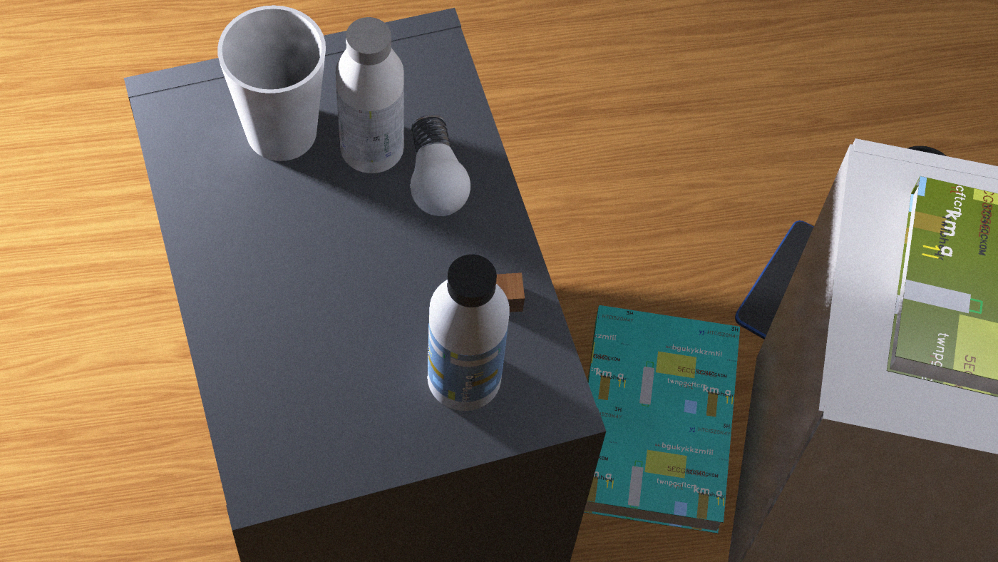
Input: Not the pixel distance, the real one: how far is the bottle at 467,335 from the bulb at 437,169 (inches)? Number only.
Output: 7.0
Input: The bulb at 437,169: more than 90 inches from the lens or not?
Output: No
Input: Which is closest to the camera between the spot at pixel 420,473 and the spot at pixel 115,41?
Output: spot at pixel 420,473
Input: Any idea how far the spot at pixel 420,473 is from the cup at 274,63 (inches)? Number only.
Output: 12.5
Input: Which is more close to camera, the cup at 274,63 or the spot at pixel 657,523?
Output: cup at 274,63
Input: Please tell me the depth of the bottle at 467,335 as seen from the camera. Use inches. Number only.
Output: 40.3
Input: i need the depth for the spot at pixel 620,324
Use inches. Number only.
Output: 63.8
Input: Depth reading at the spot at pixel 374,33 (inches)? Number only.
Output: 43.2
